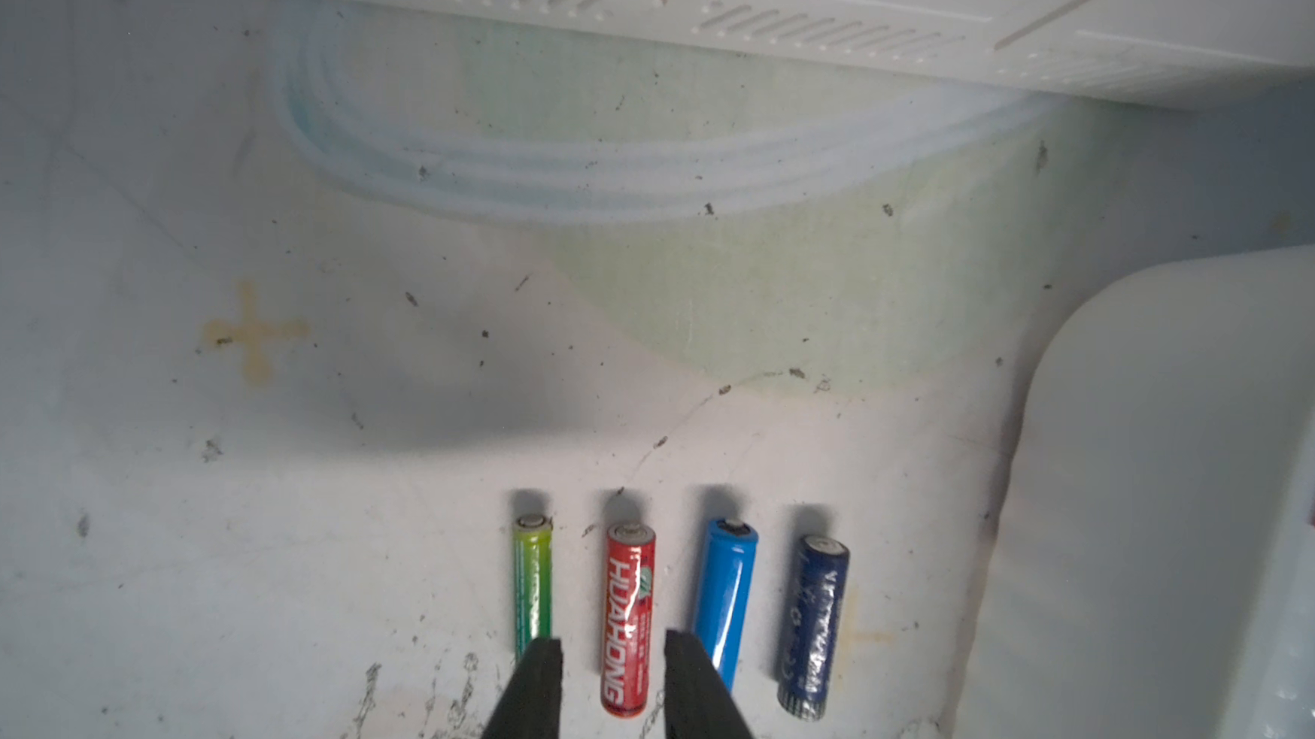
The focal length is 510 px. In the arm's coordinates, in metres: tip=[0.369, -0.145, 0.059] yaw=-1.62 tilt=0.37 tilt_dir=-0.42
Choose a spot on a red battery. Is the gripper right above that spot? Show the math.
Red battery: pixel (627, 599)
Spot straight below the gripper: (591, 521)
Offset right in the picture ≈ 0.009 m
Offset up in the picture ≈ -0.015 m
Picture right, in the arm's axes = (cos(yaw), sin(yaw)) = (cos(-1.62), sin(-1.62)) = (-0.049, -0.999)
Picture up, in the arm's axes = (-sin(yaw), cos(yaw)) = (0.999, -0.049)
Move = offset right * picture right + offset up * picture up = 0.009 * (-0.049, -0.999) + (-0.015) * (0.999, -0.049) = (-0.015, -0.008) m
Goal = tip + move = (0.369, -0.145) + (-0.015, -0.008) = (0.354, -0.153) m
Length of the move = sqrt((-0.015)^2 + (-0.008)^2) = 0.017 m
Lined up (within 0.02 m)? 0.017 < 0.02, so yes
